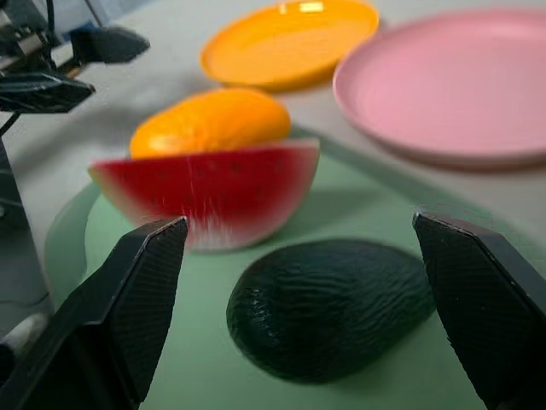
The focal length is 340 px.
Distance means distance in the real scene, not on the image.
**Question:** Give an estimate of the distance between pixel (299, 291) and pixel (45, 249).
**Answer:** ~21.7 cm.

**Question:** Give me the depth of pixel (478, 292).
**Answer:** ~7.0 cm.

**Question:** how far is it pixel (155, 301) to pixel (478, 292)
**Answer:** ~6.9 cm.

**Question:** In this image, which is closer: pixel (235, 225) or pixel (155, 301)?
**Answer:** Pixel (155, 301).

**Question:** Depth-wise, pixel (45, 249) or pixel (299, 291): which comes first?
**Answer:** Pixel (299, 291).

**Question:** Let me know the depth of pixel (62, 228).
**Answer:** ~25.8 cm.

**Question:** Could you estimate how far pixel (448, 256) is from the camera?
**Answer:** ~8.2 cm.

